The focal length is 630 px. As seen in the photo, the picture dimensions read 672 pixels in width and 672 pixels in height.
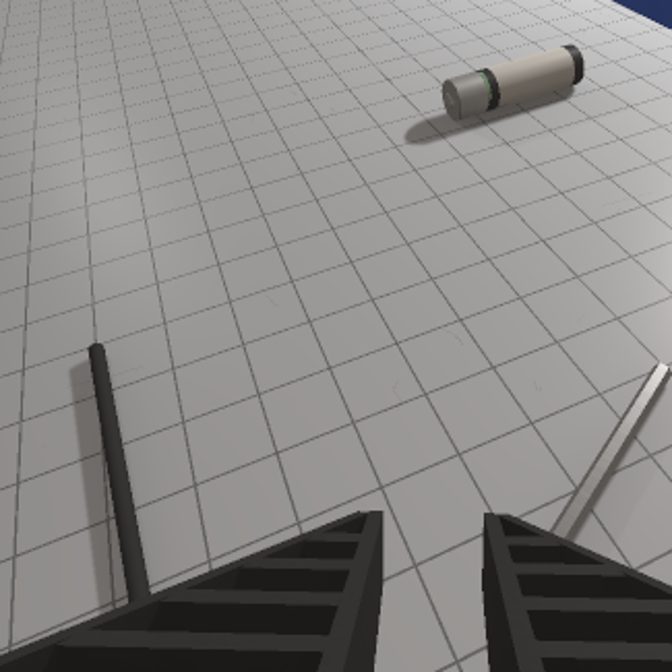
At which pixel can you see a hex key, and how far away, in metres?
(611,453), 0.147 metres

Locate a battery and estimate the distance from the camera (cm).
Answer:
(513, 81), 26.2 cm

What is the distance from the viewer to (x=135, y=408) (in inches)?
7.42

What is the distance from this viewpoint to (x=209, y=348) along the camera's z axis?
200 millimetres

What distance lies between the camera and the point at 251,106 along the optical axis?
0.31 meters

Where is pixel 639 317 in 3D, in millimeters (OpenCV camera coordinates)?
(91, -5, 179)

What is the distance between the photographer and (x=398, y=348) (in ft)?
0.61

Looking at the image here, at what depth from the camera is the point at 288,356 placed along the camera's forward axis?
0.630 feet

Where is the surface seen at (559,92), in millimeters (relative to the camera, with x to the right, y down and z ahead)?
(104, -114, 278)

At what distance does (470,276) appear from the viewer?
0.666 ft

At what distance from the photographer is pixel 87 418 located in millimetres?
189

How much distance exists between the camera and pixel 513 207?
22.4cm
